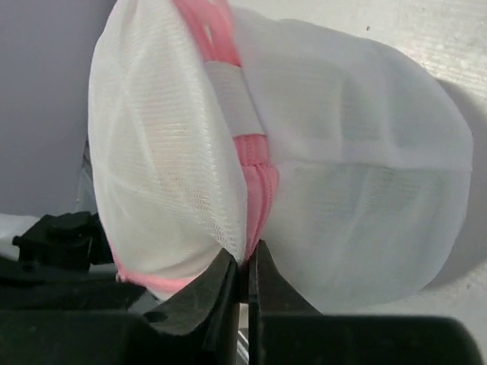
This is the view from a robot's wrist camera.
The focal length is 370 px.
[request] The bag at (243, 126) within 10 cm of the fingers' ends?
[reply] Yes.
